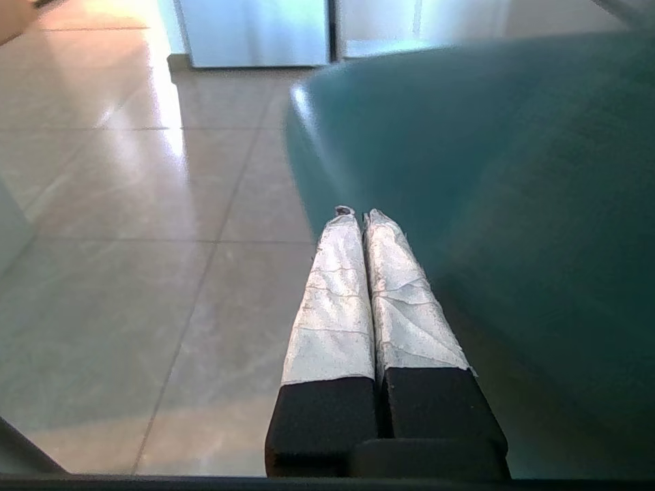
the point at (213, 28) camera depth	189.3 centimetres
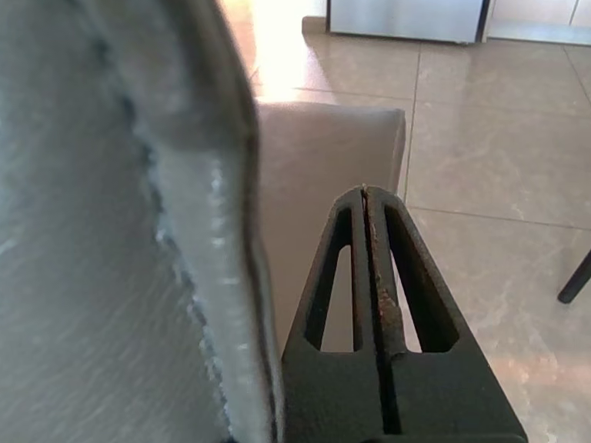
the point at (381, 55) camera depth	200.3 centimetres
